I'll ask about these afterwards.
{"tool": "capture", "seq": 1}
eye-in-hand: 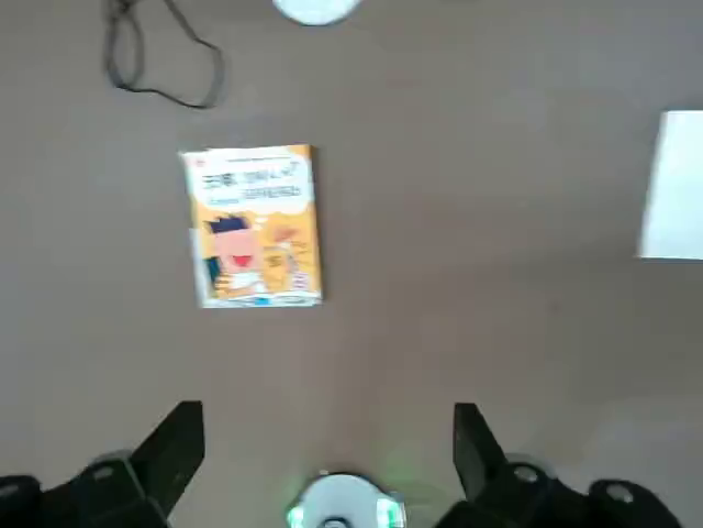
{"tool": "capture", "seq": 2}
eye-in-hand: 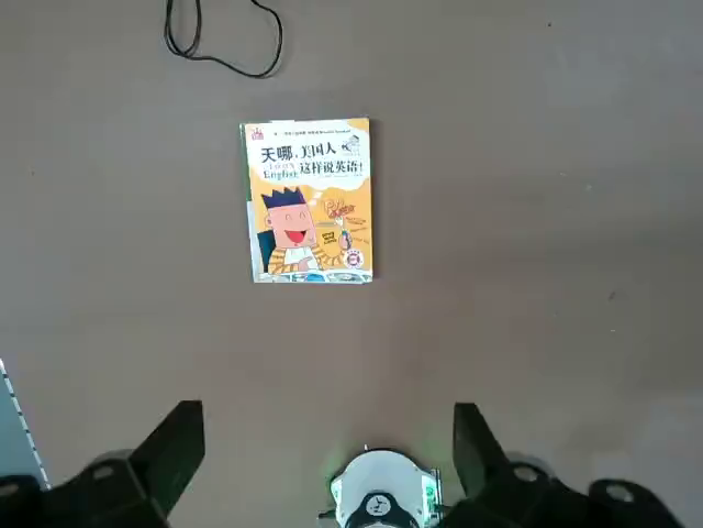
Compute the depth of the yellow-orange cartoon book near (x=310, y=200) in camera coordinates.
It's roughly 61.9 centimetres from the lens.
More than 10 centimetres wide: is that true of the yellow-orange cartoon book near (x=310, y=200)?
Yes.
